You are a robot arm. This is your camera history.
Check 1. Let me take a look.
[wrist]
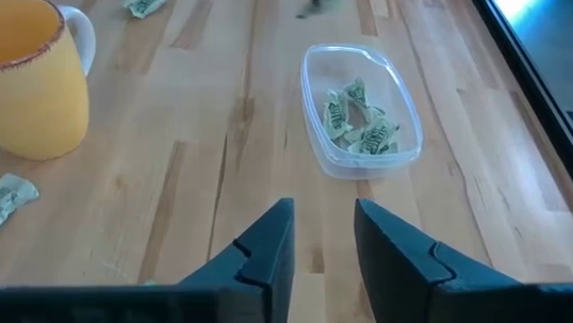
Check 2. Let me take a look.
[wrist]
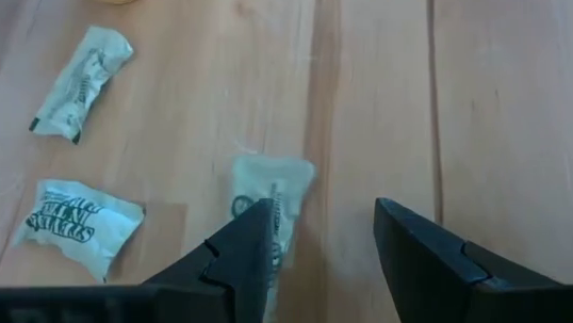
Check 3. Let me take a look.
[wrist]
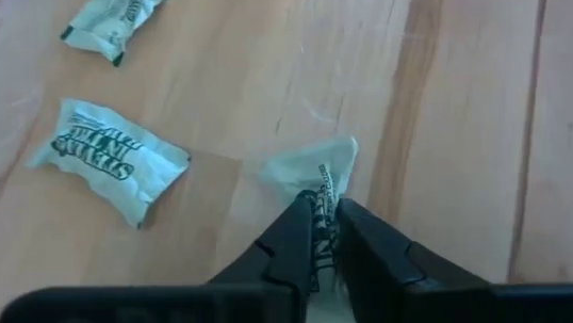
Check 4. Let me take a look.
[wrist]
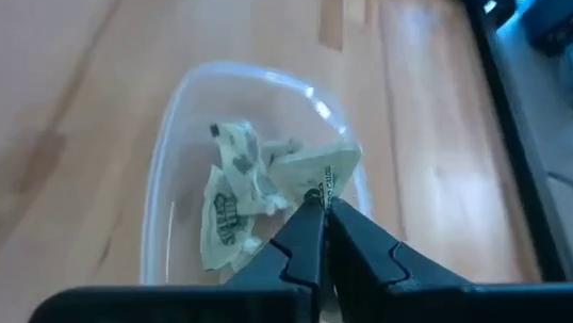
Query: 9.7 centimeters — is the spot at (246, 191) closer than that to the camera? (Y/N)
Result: N
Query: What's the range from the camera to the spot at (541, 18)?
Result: 272.4 centimeters
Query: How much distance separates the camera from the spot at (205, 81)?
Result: 16.6 centimeters
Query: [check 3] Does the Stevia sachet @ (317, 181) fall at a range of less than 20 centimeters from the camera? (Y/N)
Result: Y
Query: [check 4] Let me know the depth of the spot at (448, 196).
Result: 26.3 centimeters
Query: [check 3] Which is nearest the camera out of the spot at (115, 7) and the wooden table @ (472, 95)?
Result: the wooden table @ (472, 95)
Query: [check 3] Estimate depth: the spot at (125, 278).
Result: 11.6 centimeters
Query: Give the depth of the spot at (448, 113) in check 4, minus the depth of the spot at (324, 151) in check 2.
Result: 19.4 centimeters
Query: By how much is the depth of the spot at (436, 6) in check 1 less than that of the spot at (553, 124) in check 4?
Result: 177.7 centimeters
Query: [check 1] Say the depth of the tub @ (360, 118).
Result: 35.0 centimeters
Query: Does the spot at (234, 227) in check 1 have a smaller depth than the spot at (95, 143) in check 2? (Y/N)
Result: N
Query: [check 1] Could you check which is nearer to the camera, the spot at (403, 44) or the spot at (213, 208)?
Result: the spot at (213, 208)
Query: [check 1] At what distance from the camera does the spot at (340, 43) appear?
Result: 43.4 centimeters
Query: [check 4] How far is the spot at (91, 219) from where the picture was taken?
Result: 16.0 centimeters
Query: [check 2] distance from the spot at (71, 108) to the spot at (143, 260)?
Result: 7.8 centimeters
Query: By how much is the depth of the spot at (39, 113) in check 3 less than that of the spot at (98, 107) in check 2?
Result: 2.3 centimeters
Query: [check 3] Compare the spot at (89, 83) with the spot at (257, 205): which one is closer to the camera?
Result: the spot at (257, 205)
